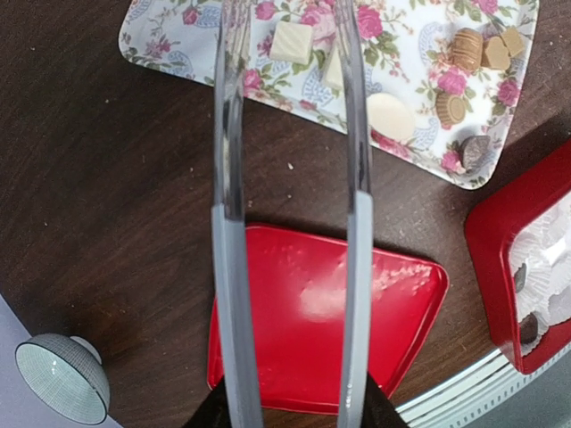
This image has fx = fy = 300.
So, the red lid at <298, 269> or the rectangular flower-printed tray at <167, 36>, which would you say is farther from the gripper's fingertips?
the rectangular flower-printed tray
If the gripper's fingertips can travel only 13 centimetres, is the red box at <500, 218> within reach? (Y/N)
N
